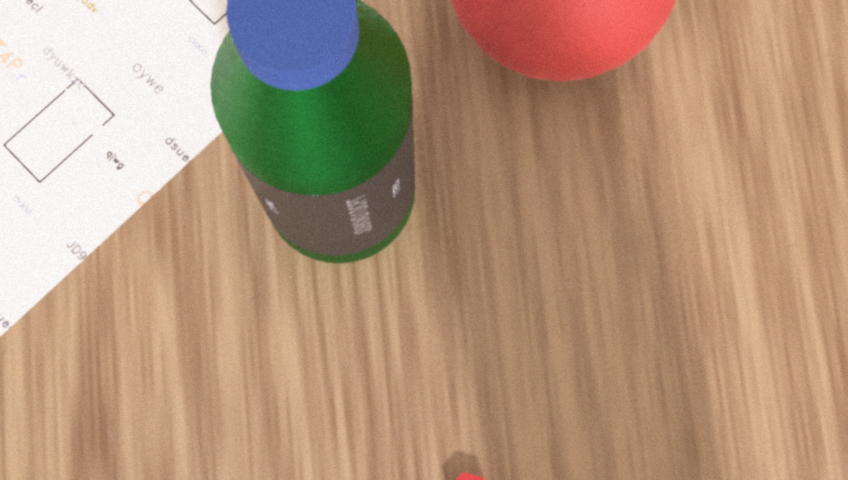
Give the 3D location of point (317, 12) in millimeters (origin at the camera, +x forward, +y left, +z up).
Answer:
(282, 25, 52)

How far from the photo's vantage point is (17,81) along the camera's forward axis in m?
0.450

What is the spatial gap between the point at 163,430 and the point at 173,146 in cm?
10.2

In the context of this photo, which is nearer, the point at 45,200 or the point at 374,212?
the point at 374,212

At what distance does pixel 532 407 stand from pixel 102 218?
16.7 cm

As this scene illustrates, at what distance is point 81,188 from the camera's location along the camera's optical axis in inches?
17.36

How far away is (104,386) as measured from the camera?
42.6 centimetres

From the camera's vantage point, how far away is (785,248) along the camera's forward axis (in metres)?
0.436

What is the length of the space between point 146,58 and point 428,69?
0.104 metres

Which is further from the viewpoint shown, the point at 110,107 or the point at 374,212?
the point at 110,107

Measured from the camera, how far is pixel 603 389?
0.425m

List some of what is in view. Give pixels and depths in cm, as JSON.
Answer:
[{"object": "bottle", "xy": [319, 121], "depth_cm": 30.6}]

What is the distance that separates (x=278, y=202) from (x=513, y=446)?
127mm

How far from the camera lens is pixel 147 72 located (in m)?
0.450

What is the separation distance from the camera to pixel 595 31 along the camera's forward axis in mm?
392

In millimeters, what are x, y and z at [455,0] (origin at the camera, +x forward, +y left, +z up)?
(412, -11, 81)

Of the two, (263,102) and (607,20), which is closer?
(263,102)

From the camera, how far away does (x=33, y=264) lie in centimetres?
43.5
